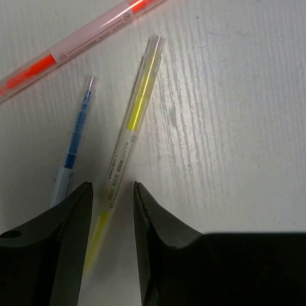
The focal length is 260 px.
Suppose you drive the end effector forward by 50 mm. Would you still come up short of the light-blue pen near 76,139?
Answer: No
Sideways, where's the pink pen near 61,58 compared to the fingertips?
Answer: Left by 28 mm
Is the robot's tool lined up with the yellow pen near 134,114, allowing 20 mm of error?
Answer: No
